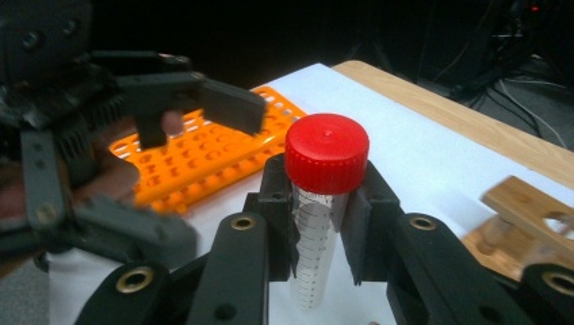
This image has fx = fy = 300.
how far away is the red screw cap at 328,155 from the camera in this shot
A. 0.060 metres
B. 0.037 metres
A. 0.060 metres
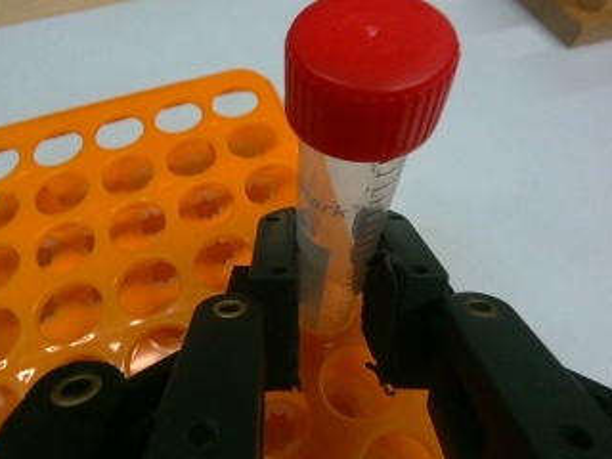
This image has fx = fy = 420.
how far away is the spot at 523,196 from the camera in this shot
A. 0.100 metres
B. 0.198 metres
B. 0.198 metres
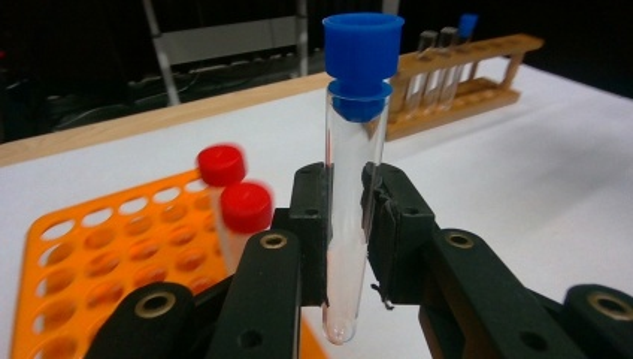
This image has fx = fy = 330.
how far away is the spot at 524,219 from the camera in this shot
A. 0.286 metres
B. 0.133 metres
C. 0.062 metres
A. 0.286 metres
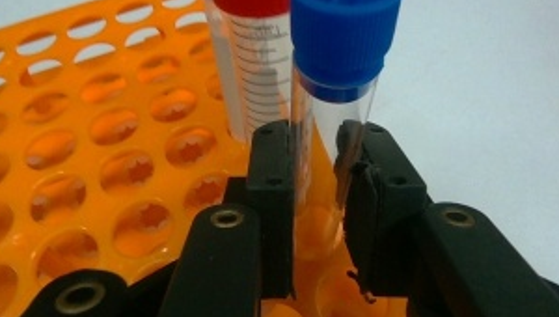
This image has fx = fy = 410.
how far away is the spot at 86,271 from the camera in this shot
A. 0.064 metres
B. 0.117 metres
A. 0.064 metres
